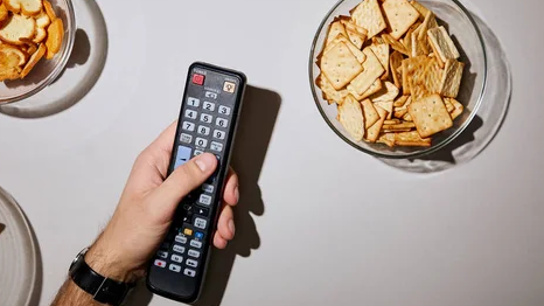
distance camera the glass bowl at (459,36)
approximately 0.759m
Planning a pinch grasp on the black remote control at (204,202): how wide is it?
approximately 0.051m
How much length does the wristwatch have?
approximately 0.062m
Estimate the actual length of the black remote control at (204,202).
approximately 0.220m
Measure how far the glass bowl at (459,36) and the wristwatch at (97,283) are from each other.
approximately 0.423m
the square cracker at (340,65), width
approximately 0.039m
Where along the depth axis is the black remote control at (204,202), counting from the camera?
approximately 0.739m
